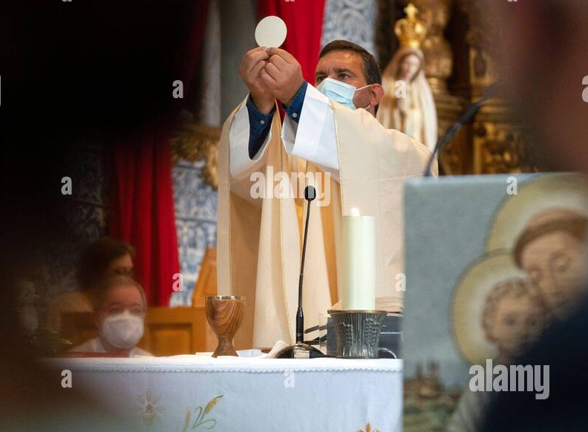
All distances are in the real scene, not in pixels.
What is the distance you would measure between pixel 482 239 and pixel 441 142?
1.20ft

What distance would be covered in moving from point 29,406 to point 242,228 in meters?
2.17

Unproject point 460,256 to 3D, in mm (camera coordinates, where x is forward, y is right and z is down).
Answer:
(2887, 215, 52)

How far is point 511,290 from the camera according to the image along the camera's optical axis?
2723 mm

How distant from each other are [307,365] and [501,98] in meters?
9.34

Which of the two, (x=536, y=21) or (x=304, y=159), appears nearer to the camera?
(x=304, y=159)

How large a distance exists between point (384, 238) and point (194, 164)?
5414 mm

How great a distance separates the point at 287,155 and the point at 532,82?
5.83m

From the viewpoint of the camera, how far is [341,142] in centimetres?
565

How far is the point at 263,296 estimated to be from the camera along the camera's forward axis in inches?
234

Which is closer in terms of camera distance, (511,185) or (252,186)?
(511,185)

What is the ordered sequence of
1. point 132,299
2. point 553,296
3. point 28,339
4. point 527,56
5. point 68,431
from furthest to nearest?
1. point 527,56
2. point 28,339
3. point 132,299
4. point 68,431
5. point 553,296

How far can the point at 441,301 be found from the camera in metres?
2.88

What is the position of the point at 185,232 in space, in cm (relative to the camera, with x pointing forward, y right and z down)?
(1101, -53, 8)

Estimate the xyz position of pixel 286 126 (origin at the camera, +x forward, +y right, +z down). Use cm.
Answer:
(569, -2, -23)

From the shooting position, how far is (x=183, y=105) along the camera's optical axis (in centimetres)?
1099

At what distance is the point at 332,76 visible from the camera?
6521 millimetres

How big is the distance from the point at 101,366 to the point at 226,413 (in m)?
0.24

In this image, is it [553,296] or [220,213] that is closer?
[553,296]

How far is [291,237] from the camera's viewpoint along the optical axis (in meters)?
5.93

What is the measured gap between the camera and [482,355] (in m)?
2.75

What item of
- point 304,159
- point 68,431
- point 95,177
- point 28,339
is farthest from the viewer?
point 95,177

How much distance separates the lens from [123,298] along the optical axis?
4.76 meters
